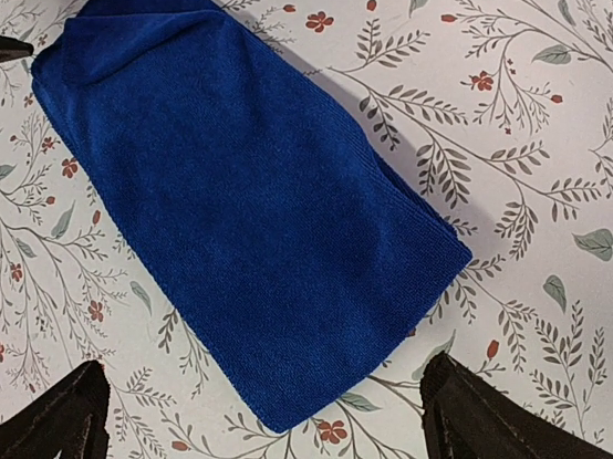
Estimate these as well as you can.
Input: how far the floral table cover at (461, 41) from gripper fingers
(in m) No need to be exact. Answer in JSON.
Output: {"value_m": 0.21}
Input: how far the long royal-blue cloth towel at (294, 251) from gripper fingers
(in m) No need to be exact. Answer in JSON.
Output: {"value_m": 0.10}
